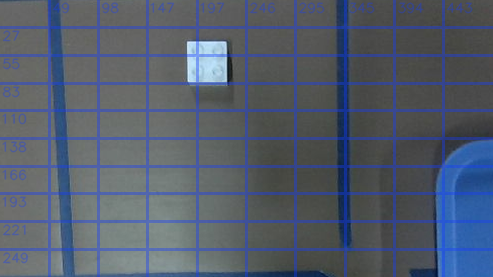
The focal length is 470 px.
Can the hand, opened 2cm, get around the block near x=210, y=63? no
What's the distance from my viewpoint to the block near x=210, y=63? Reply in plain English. The depth is 37.7cm.
